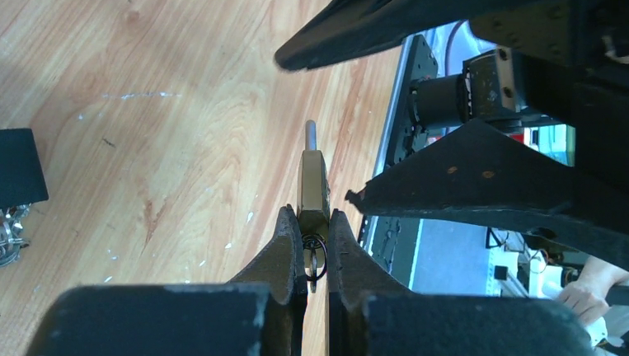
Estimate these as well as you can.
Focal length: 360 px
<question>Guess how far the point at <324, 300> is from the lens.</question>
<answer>69 mm</answer>
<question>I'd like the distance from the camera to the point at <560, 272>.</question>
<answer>912 mm</answer>
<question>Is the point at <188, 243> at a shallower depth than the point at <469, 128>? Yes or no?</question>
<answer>No</answer>
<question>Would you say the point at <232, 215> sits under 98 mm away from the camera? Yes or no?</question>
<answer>No</answer>
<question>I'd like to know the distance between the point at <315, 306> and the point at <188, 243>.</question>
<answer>155 mm</answer>
